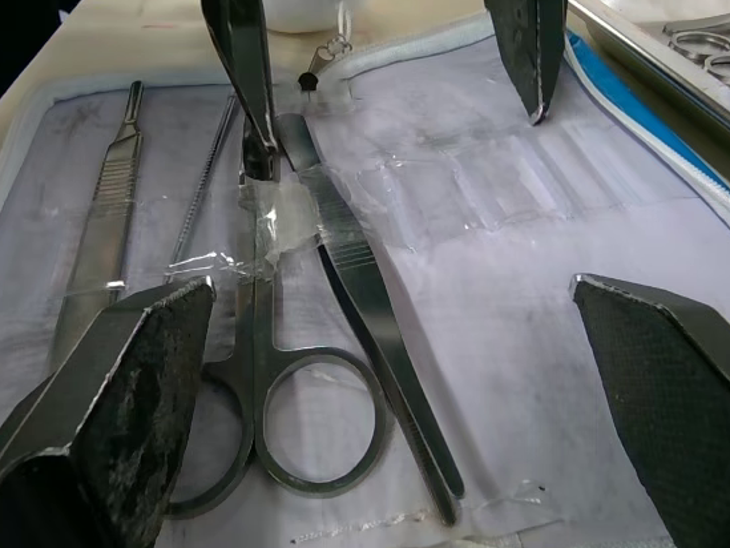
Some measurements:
Is it the case that the flat scalpel handle at (105, 232) is closer to the camera than the spot at pixel (196, 409)?
no

What's the depth of the spot at pixel (616, 475) in this frame?
approximately 82 millimeters

Does the spot at pixel (662, 97) appear closer to the camera than the spot at pixel (71, 389) in this picture?
no

Estimate the camera's range to the spot at pixel (41, 295).
approximately 104 millimeters

Which one is closer to the lens, the spot at pixel (427, 77) or the spot at pixel (323, 543), in this image?
the spot at pixel (323, 543)

Estimate how far the flat scalpel handle at (105, 232) lies from the spot at pixel (71, 389) in the physical scene.
approximately 68 millimeters

How far are the spot at pixel (427, 77) and the spot at pixel (323, 543) from each other?
approximately 135 millimeters

